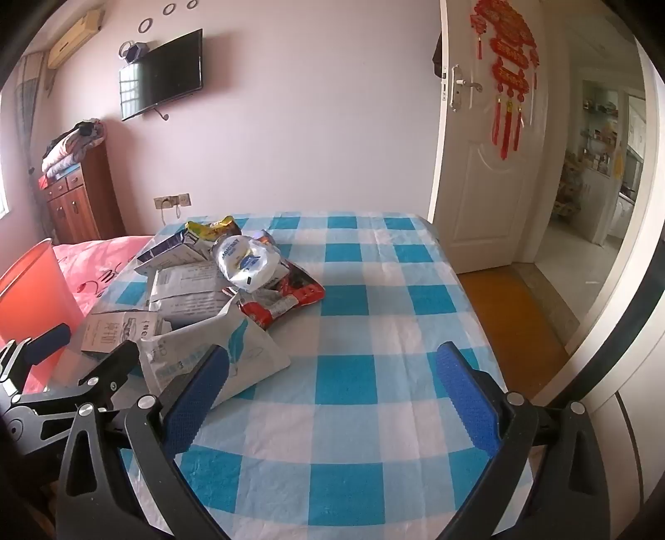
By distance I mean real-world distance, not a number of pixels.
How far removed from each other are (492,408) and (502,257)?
1.703 meters

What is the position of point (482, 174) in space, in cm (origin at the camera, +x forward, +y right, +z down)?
(102.8, 71.6, -48.8)

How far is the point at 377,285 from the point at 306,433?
0.707ft

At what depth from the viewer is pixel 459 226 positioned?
117.3 cm

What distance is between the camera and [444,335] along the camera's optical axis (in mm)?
271

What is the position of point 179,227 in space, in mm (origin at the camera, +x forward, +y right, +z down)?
(513, -363, -112)

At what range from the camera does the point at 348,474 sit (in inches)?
6.15

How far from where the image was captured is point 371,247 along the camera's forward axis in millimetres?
425

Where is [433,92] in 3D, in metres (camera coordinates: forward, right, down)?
(1.085, 0.551, -1.017)

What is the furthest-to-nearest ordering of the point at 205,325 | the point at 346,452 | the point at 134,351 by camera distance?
the point at 205,325
the point at 346,452
the point at 134,351

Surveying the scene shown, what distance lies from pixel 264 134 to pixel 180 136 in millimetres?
602

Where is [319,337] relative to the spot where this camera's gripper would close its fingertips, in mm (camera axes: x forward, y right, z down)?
(144, -18, 32)

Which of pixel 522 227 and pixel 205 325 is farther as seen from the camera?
pixel 522 227

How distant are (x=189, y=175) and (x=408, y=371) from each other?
176.4cm

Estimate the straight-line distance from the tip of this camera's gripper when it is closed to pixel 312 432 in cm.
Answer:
11.5

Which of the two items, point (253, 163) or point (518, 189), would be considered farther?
point (253, 163)

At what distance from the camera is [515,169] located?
3.425 ft

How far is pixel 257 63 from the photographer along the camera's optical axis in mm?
1023

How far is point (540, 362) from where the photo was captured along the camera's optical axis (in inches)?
34.84

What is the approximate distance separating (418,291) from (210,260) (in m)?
0.279

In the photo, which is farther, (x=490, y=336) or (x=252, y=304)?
(x=490, y=336)

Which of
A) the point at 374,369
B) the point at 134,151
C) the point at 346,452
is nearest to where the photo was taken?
the point at 346,452

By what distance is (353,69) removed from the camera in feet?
3.437

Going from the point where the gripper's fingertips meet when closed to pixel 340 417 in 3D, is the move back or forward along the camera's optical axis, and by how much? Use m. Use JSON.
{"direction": "forward", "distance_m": 0.070}

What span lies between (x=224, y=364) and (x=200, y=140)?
1686mm

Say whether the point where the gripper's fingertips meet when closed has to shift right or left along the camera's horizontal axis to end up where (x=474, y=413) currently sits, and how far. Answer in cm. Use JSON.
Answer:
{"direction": "right", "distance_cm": 4.8}

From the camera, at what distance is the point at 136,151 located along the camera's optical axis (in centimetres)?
128.4
